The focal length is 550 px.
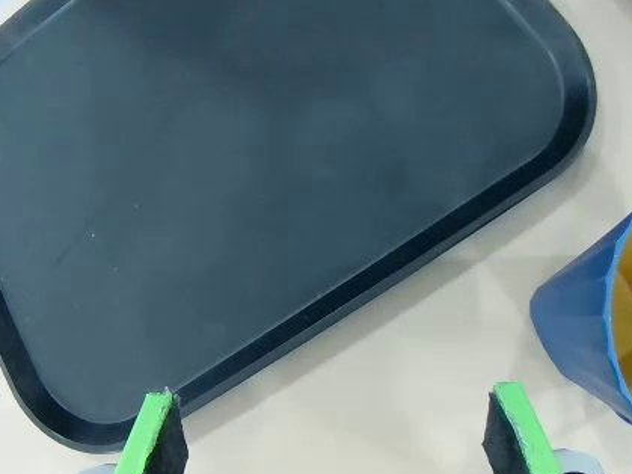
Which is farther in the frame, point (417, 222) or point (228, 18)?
point (228, 18)

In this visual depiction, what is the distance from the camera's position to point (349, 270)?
0.821ft

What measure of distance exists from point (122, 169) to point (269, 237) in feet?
0.291

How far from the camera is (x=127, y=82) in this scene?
283mm

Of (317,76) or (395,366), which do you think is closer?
(395,366)

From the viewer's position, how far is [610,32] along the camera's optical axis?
0.834 feet

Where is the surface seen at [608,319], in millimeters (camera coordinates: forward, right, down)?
(125, 75, 21)

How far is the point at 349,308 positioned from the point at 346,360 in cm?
2.9

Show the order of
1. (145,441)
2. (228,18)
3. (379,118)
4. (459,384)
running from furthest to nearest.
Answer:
1. (228,18)
2. (379,118)
3. (459,384)
4. (145,441)

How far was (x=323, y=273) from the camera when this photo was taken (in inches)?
9.90

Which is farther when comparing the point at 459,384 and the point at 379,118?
the point at 379,118

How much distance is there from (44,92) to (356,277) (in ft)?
0.698

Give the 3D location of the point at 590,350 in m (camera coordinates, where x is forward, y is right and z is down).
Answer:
(0.144, 0.080, 0.033)

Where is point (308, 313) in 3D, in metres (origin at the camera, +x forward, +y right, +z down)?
(0.248, -0.004, 0.035)

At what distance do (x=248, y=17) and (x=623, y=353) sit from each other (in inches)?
10.16

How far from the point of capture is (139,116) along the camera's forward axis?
0.912 ft

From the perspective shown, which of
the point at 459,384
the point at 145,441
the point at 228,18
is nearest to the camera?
the point at 145,441

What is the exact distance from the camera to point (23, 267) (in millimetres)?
275

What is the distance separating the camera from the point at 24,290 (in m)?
0.273

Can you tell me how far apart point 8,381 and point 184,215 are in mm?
133

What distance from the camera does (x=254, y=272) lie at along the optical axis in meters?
0.256

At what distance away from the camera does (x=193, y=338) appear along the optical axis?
0.837 ft

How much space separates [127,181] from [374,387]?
16.2cm
